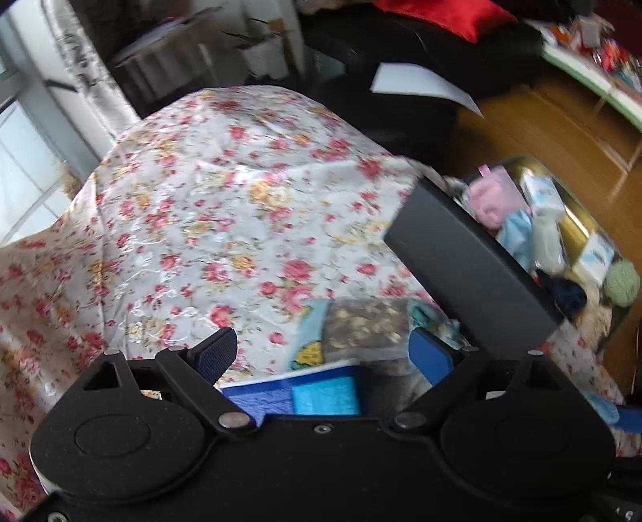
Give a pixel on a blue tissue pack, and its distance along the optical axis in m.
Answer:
(313,392), 0.164 m

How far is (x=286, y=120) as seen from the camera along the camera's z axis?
1.326 feet

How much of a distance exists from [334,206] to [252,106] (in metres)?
0.27

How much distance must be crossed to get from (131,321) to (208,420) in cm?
29.0

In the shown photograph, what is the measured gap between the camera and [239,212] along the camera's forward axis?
12.74 inches

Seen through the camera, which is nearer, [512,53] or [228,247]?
[228,247]

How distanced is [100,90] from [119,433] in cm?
81.6

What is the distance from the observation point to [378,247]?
0.27 m

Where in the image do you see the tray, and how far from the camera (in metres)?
[578,225], 0.323 metres

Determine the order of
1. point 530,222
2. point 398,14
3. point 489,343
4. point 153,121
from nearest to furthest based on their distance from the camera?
point 489,343
point 530,222
point 153,121
point 398,14

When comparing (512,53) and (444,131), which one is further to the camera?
(512,53)

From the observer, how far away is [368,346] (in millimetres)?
188

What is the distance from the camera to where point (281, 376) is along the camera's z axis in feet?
0.57

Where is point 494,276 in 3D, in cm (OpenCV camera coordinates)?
(11.9, 1.0, 18.5)

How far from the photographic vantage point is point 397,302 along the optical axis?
209 mm

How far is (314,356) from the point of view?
189 mm

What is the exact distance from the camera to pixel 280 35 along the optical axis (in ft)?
2.60

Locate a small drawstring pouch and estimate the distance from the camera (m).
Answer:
(365, 327), 0.198 m

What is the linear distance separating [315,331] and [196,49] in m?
0.70

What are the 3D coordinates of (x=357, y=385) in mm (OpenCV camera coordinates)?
(20, 72, 165)
